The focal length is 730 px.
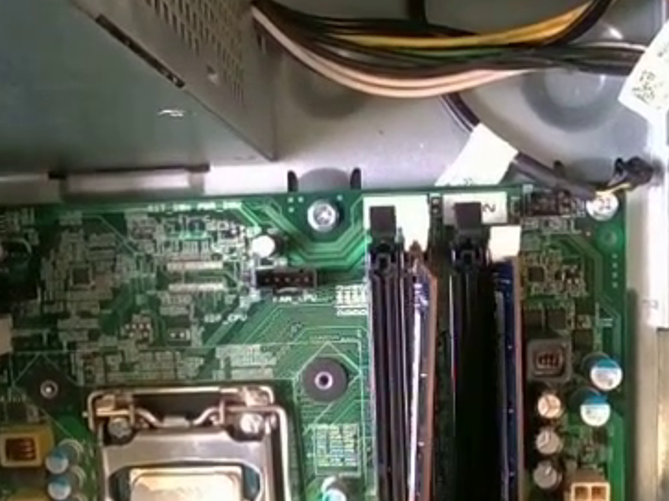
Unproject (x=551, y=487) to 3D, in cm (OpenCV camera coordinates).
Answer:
(5.5, 6.0, 17.8)

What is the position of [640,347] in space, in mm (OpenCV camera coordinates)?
(85, 27, 197)

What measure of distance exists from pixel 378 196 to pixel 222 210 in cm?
4.1

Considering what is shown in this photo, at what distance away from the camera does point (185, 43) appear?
0.114 m

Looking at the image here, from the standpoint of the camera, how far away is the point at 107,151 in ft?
0.557

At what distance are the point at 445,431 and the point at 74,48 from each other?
0.118m

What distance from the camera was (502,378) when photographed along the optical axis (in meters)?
0.170

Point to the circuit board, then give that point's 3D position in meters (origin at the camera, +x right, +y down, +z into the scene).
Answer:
(234,301), at (-0.026, 0.014, 0.194)

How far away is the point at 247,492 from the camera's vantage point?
0.190m

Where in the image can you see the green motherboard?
(198, 284)

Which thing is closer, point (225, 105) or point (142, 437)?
point (225, 105)

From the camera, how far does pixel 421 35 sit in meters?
0.190

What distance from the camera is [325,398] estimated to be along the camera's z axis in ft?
0.630

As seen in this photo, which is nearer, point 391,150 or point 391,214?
point 391,214

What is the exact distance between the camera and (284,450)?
0.191 m

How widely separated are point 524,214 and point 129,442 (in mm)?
120

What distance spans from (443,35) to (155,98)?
99 mm

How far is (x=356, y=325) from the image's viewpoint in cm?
19.2

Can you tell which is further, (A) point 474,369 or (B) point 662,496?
(B) point 662,496
